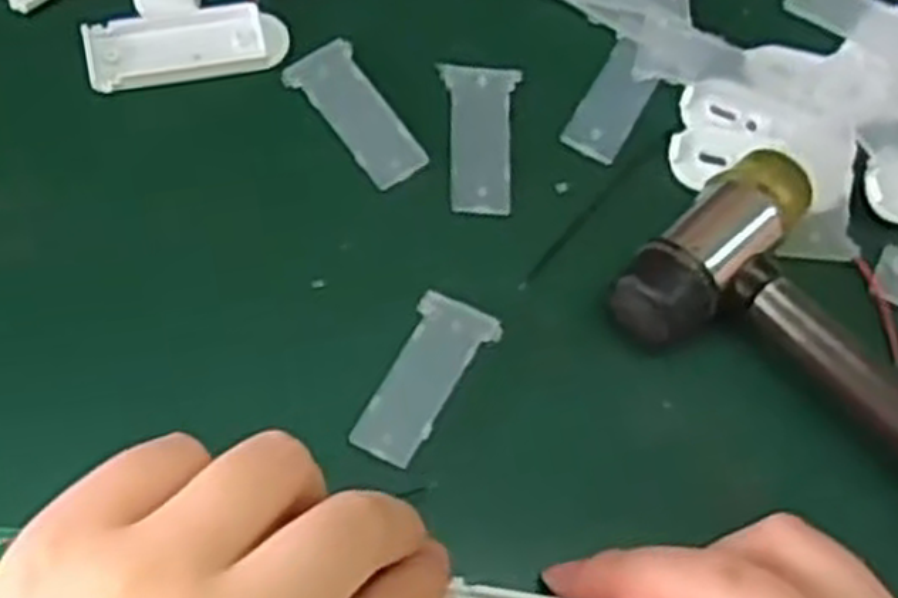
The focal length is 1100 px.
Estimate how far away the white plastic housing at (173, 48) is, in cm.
31.8
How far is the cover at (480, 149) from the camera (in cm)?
31.3
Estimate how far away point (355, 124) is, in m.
0.311
